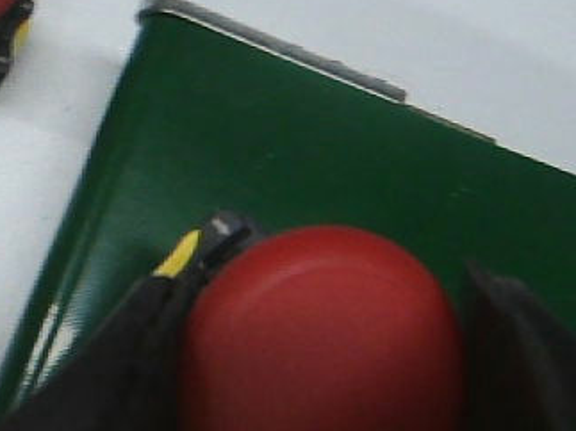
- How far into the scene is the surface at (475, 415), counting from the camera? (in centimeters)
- Its depth is about 11.6 centimeters.
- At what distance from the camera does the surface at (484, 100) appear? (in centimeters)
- It's roughly 34.5 centimeters from the lens.
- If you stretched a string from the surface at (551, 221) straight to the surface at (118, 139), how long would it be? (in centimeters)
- Roughly 13.1 centimeters in a straight line.
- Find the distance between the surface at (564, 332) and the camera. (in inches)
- Estimated at 4.0 inches.
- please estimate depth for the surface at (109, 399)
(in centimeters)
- 8.9 centimeters from the camera.
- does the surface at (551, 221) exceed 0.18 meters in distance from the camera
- Yes
